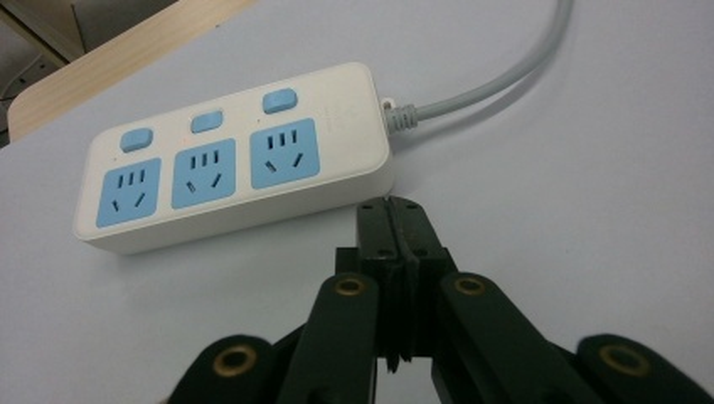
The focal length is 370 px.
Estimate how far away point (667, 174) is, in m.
0.170
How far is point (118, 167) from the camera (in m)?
0.196
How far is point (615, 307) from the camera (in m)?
0.151
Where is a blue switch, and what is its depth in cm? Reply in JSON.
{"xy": [278, 100], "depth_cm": 19.0}
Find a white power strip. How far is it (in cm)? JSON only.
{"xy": [268, 155], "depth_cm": 17.9}
